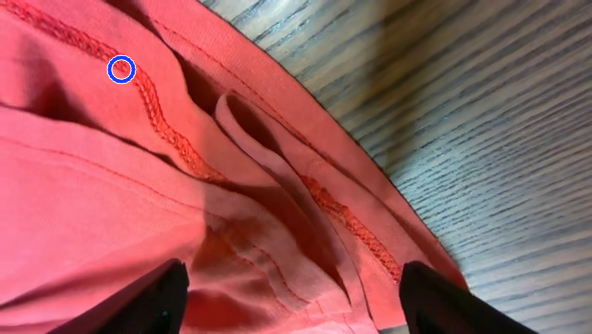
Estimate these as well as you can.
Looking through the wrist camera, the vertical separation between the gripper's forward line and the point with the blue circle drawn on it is 5.9 cm up.
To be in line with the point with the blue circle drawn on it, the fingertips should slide 5.7 cm left.
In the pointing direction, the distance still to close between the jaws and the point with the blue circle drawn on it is 3.1 cm.
